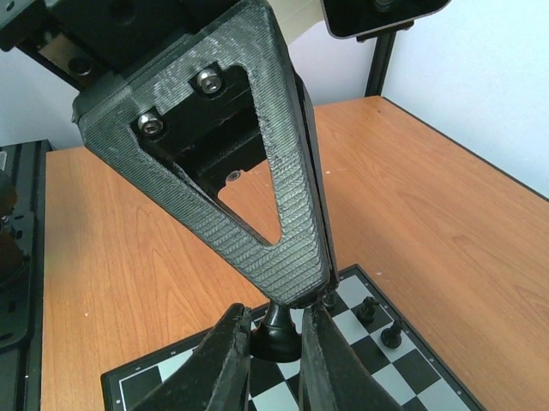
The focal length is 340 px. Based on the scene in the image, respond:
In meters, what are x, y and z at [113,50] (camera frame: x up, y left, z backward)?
(0.044, 0.046, -0.095)

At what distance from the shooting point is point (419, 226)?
0.47m

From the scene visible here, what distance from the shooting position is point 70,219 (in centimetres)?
44.6

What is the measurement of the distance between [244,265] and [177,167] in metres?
0.05

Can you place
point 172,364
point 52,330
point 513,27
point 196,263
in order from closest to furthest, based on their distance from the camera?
point 172,364 < point 52,330 < point 196,263 < point 513,27

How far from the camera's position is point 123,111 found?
95mm

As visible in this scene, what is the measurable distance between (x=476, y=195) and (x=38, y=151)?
727mm

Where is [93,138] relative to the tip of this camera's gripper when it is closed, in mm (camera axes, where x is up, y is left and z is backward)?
(52, 54, -1)

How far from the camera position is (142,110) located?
9.5cm

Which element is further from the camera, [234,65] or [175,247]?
[175,247]

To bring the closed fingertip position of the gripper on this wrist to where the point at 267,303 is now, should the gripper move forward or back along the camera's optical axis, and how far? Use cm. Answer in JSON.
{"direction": "forward", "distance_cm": 25.5}

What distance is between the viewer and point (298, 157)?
0.09 m

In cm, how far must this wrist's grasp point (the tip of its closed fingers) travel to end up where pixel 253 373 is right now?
23.3

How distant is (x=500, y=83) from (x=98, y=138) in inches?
27.06

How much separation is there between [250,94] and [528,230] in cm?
53.1

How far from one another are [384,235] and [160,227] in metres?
0.30

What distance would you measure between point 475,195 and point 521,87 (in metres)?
0.20

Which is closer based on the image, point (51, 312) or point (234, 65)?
point (234, 65)

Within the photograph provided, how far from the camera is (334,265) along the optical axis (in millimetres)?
96

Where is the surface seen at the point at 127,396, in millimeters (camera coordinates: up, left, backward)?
(-161, 123, -278)

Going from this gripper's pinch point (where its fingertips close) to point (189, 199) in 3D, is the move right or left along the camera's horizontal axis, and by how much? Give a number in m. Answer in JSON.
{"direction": "left", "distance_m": 0.025}

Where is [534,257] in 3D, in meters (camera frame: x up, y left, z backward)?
(-0.070, -0.343, -0.437)

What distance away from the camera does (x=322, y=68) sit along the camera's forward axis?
2.501 feet

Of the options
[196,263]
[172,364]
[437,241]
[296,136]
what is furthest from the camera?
[437,241]

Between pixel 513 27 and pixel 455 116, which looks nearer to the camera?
pixel 513 27

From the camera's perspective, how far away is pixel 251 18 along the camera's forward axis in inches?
3.51

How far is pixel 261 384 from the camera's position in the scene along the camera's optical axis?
289 millimetres
